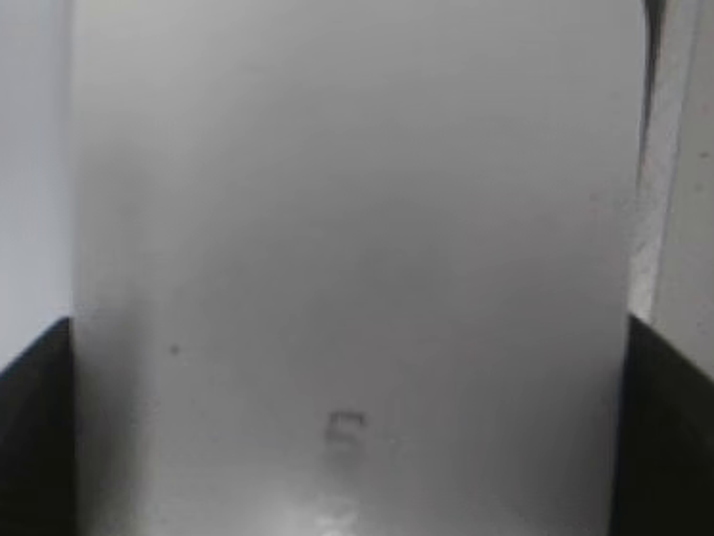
How far does pixel <215, 368> lie from the point of view of this shot? Report lengths in centimeters.
Approximately 10.1 cm.
What's the 3D distance the eraser near <357, 196> to pixel <267, 464>? Report lengths in centimeters.
Approximately 3.0 cm.
How far away does the eraser near <357, 196> sit from the point where this was shot? Report lengths in centimeters.
Approximately 9.8 cm.
Now find how far pixel <713, 424> is from pixel <244, 381>. Report lengths in centimeters.
Approximately 4.7 cm.
What is the distance between the camera and pixel <244, 381>? Report lengths in centimeters.
Approximately 10.1 cm.
At what distance from the camera does pixel <236, 67> appear? Report lengths in centimeters.
Approximately 9.6 cm.
